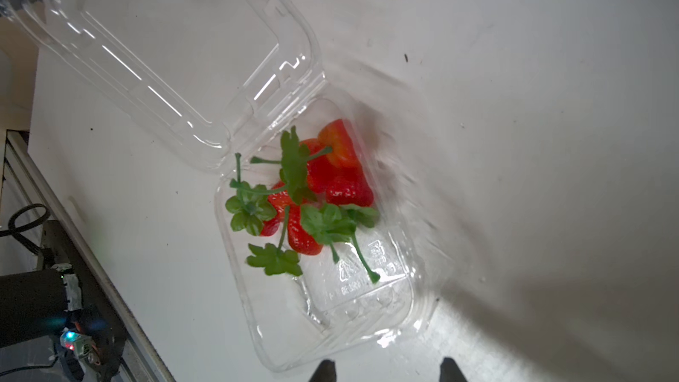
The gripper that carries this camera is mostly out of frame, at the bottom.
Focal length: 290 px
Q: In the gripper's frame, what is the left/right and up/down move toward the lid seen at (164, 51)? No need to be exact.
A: left by 17 centimetres, up by 10 centimetres
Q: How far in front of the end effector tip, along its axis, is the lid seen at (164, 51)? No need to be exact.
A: 19 centimetres
